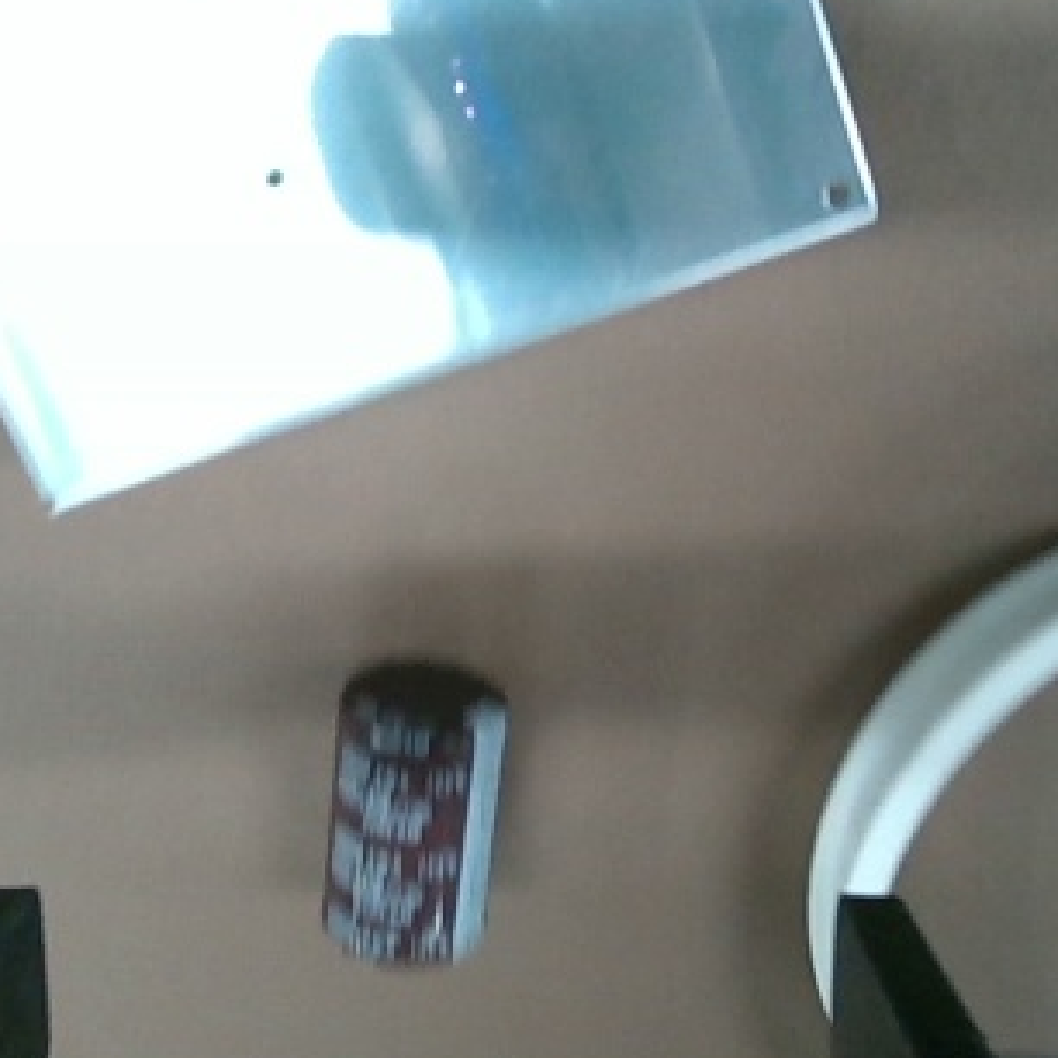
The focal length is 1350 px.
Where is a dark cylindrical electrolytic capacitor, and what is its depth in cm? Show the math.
Pixel: (423, 724)
Opposite edges: (396, 961), (428, 666)
Span in pixels = √((428 − 396)² + (961 − 666)²) = 297 px
Physical span ≈ 5.2 cm
Distance from the camera = focal length × physical span ÷ span in pixels = 1350 × 5.2 ÷ 297 = 23.6 cm
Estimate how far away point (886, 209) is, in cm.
22.6
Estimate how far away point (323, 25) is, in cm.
18.2
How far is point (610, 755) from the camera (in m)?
0.255
